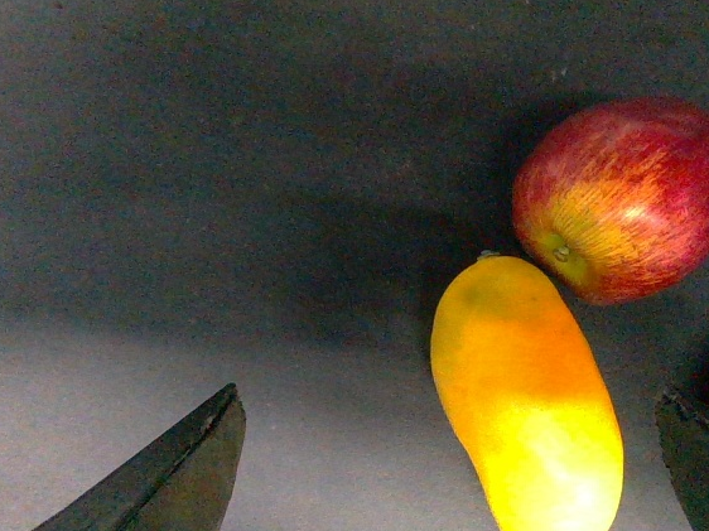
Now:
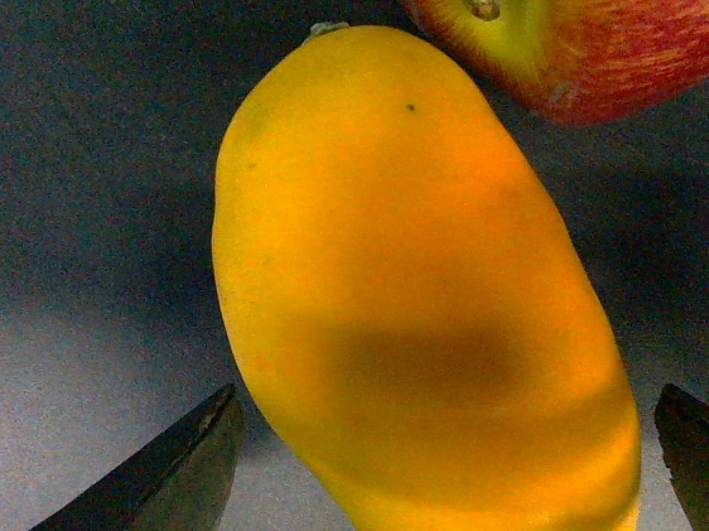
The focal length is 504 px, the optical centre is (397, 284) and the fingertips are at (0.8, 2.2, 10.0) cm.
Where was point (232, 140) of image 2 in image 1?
[453, 300]
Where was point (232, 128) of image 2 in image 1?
[454, 294]
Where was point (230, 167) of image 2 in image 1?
[456, 312]
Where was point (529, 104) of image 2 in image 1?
[578, 295]
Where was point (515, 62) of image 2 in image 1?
[572, 278]
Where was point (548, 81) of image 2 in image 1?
[586, 290]
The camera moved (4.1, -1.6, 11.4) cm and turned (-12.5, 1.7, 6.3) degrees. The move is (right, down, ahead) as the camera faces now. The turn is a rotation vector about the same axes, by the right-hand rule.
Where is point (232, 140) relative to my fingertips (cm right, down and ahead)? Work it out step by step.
In image 1: (453, 300)
Lens distortion: small
Without the rotation = (453, 300) rotated by (12.5, -1.7, -6.3) degrees = (434, 184)
Disparity in x = 434 - 232 = 202 px
Pixels from centre = 434 - 397 = 37 px
Depth = (focal length * move right - pixels from centre * move ahead) / disparity = (504 * 4.1 - 37 * 11.4) / 202 = (2066.4 - 421.8) / 202 = 1644.6 / 202 = 8.1 cm
Right of the camera = (x - centre x) * depth / focal length = (232 - 397) * 8.1 / 504 = -2.7 cm
Down from the camera = (y - centre y) * depth / focal length = (140 - 284) * 8.1 / 504 = -2.3 cm
From the fingertips = (right, down, depth) - fingertips = (-2.7, -2.3, 8.1) - (0.8, 2.2, 10.0) = (-3.5, -4.5, -1.9) cm
Would closing now pinch that exact spot? no
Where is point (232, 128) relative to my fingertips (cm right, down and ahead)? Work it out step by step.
In image 1: (454, 294)
Lens distortion: small
Without the rotation = (454, 294) rotated by (12.5, -1.7, -6.3) degrees = (435, 177)
Disparity in x = 435 - 232 = 203 px
Pixels from centre = 435 - 397 = 38 px
Depth = (focal length * move right - pixels from centre * move ahead) / disparity = (504 * 4.1 - 38 * 11.4) / 203 = (2066.4 - 433.2) / 203 = 1633.2 / 203 = 8.0 cm
Right of the camera = (x - centre x) * depth / focal length = (232 - 397) * 8.0 / 504 = -2.6 cm
Down from the camera = (y - centre y) * depth / focal length = (128 - 284) * 8.0 / 504 = -2.5 cm
From the fingertips = (right, down, depth) - fingertips = (-2.6, -2.5, 8.0) - (0.8, 2.2, 10.0) = (-3.4, -4.7, -2.0) cm
Would closing now pinch that exact spot? no
